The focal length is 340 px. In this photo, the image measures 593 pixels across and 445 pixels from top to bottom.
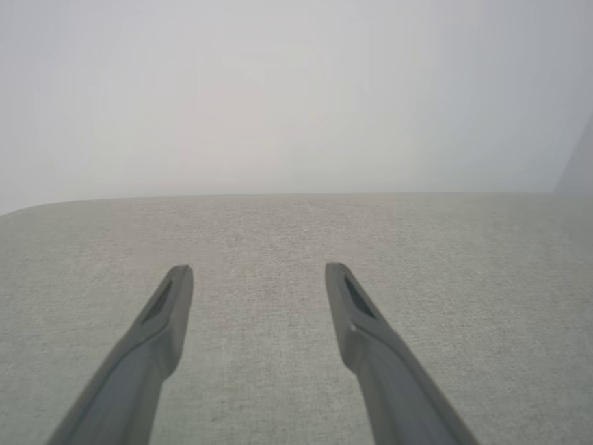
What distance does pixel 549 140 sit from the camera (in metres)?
0.697

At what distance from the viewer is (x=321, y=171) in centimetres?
62.7

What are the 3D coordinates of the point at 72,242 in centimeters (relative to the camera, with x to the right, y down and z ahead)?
(-22.6, 2.0, 31.5)

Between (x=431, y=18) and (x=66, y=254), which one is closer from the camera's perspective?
(x=66, y=254)

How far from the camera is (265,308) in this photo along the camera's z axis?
0.813 ft

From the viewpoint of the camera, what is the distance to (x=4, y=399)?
0.182 m

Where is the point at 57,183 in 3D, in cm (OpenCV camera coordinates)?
(-42.3, -7.0, 54.4)

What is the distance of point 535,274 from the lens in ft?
0.922

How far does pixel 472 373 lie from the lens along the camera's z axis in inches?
8.34

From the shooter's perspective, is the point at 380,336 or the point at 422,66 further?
the point at 422,66

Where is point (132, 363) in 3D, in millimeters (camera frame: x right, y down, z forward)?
(-36, 31, 70)

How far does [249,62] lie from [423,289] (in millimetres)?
423

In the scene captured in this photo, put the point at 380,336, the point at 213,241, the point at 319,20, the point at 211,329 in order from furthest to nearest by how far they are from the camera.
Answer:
the point at 319,20
the point at 213,241
the point at 211,329
the point at 380,336

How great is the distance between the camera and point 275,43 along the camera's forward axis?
502 mm

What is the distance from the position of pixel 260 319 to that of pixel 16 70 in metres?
0.539

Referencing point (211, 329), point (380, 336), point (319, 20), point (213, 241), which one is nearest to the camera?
point (380, 336)

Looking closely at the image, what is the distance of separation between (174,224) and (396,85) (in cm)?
44.2

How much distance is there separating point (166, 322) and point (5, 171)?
65.1 cm

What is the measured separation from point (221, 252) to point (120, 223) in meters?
0.131

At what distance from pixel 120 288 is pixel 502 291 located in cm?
29.9

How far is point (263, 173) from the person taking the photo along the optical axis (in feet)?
1.991

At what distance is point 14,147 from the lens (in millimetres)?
502
